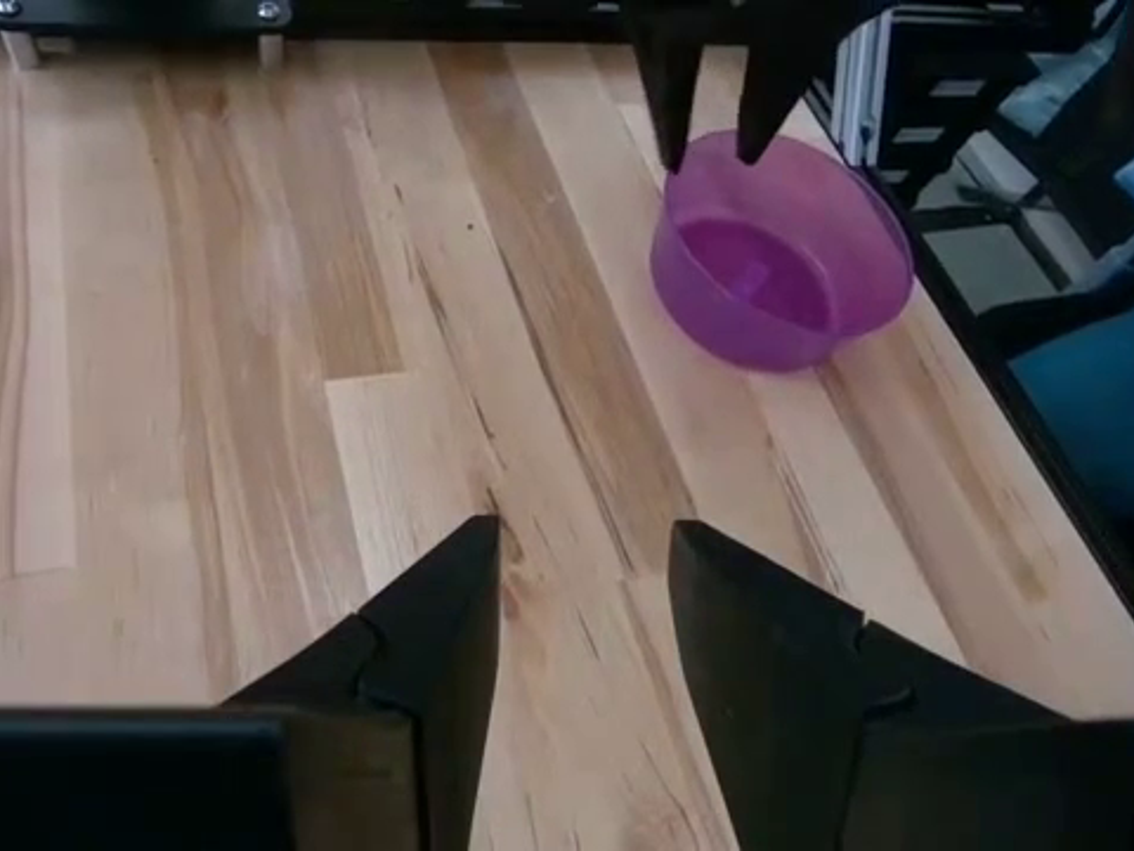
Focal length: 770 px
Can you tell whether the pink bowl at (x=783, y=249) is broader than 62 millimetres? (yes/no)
Yes
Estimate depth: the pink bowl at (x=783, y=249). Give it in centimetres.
39.7 centimetres
